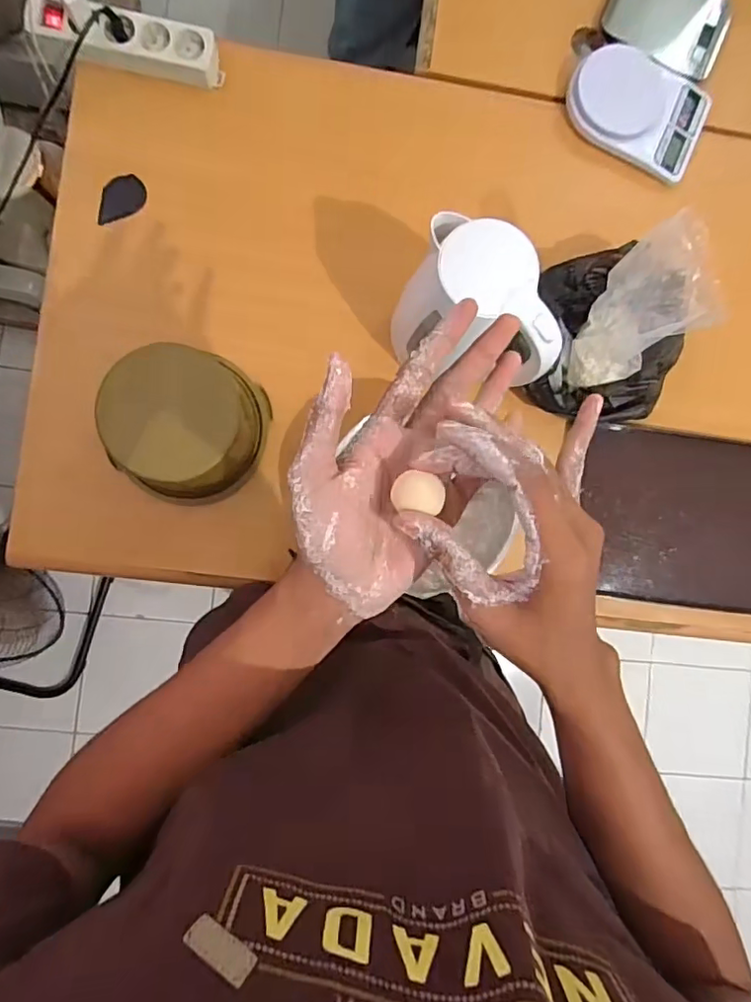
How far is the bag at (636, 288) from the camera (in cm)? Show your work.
Edges: (566, 375), (716, 280)
True size ≈ 21.2 cm
Size in the image = √((716 − 566)² + (375 − 280)²) = 178 px
Focal length ≈ 560 px
Depth = focal length × true size / size in the image = 560 × 21.2 / 178 = 66.7 cm
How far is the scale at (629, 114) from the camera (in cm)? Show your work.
Edges: (571, 75), (697, 141)
True size ≈ 19.9 cm
Size in the image = √((697 − 571)² + (141 − 75)²) = 142 px
Depth = focal length × true size / size in the image = 560 × 19.9 / 142 = 78.5 cm
